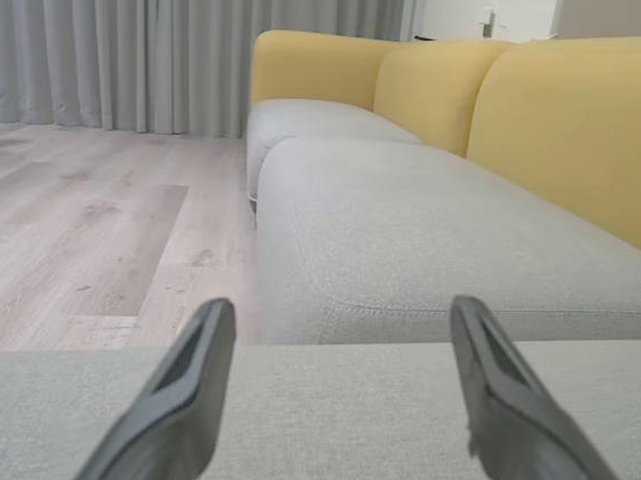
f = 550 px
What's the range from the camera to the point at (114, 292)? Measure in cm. Around 131.0 cm.
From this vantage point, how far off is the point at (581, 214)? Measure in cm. Roughly 105.4 cm from the viewpoint.
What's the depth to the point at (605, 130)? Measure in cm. The point at (605, 130) sits about 102.0 cm away.
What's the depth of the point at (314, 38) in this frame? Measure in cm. 273.5 cm.
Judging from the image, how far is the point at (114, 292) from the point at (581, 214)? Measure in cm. 103.9 cm or so.
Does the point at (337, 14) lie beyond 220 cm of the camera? Yes
